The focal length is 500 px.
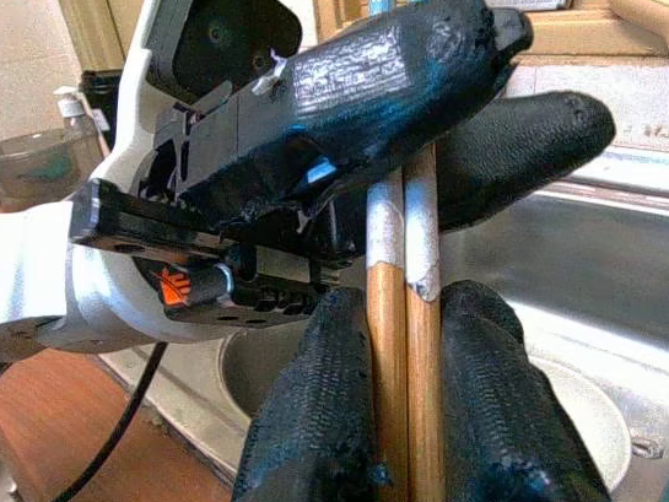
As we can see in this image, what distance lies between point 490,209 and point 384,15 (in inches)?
2.06

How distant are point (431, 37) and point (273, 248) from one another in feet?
0.23

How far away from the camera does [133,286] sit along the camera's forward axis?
0.458 ft

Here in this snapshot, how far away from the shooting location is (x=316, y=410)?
6.2 centimetres

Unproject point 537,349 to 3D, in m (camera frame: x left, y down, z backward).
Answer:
(-0.204, 0.099, -0.488)

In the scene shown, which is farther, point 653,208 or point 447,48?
point 653,208

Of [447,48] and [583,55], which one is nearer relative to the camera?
[447,48]

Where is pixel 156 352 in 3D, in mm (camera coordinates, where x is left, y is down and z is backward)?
(83, 47, -232)

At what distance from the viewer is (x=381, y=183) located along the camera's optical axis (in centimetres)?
9.2

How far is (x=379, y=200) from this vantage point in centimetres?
9.1

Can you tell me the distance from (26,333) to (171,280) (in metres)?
0.09

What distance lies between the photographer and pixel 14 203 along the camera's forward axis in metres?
0.65

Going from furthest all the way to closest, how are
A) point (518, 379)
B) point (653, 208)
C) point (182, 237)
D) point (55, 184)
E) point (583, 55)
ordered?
1. point (55, 184)
2. point (583, 55)
3. point (653, 208)
4. point (182, 237)
5. point (518, 379)

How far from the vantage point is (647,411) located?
0.41 m

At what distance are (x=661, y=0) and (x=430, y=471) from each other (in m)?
0.50

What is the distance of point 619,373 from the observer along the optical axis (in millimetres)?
442

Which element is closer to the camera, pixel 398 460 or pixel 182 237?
pixel 398 460

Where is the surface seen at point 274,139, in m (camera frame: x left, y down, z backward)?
(0.010, -0.019, -0.084)

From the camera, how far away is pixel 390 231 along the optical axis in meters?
0.09

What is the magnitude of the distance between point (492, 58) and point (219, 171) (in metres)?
0.05

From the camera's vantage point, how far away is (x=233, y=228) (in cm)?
11.4

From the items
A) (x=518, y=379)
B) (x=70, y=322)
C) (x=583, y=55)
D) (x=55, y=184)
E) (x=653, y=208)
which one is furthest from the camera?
(x=55, y=184)

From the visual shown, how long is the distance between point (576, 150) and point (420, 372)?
0.184 ft
